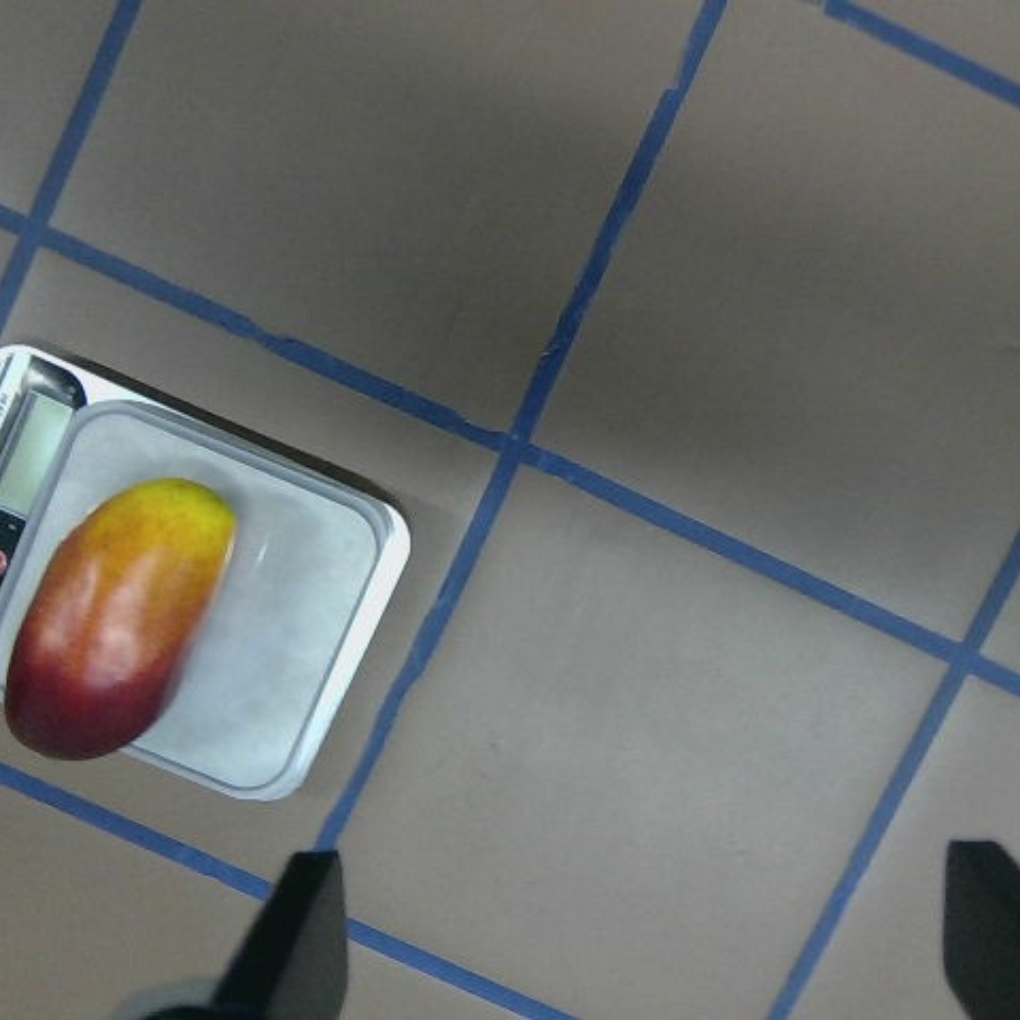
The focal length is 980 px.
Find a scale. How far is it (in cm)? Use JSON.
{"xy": [56, 434], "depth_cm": 43.5}
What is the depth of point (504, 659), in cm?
47.1
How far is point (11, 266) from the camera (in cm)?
44.9
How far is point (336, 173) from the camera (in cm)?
45.1
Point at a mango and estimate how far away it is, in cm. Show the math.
Position in the image: (126, 589)
Edge pixels: (55, 756), (174, 479)
Apparent span = √((174 - 55)² + (756 - 479)²) = 301 px
Actual span ≈ 12.3 cm
Depth = focal length · actual span / apparent span = 980 · 12.3 / 301 = 40.0 cm
